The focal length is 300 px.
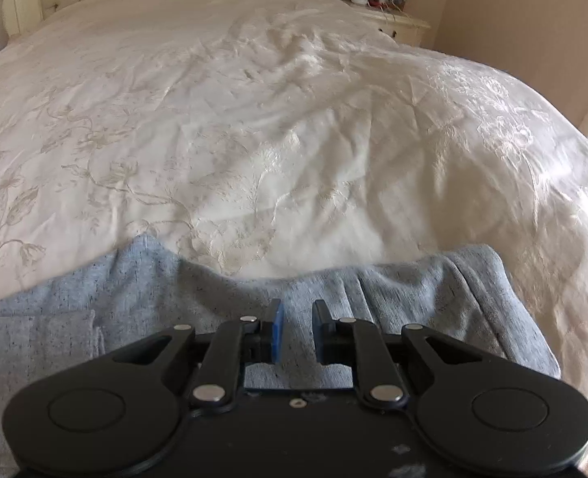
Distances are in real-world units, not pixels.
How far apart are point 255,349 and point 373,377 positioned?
0.045m

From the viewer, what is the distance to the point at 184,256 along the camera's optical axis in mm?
237

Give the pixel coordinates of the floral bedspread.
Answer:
(250, 108)

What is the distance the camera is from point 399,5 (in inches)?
49.53

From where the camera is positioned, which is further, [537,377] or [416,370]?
[416,370]

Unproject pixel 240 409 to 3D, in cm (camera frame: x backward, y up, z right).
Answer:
(-5.4, -3.4, -1.1)

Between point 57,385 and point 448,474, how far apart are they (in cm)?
8.2

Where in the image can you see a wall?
[535,26]

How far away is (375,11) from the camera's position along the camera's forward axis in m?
1.171

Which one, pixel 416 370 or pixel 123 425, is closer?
pixel 123 425

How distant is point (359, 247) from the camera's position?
245mm

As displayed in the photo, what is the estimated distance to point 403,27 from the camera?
1238 mm

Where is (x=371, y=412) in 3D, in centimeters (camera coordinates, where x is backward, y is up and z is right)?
(-5.2, -3.5, 1.5)

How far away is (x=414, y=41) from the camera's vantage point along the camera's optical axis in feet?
4.275

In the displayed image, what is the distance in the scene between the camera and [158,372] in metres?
0.062

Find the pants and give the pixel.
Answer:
(413, 291)

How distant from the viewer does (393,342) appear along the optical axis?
86 mm

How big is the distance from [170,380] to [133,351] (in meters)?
0.018

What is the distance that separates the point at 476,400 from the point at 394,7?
186.3cm
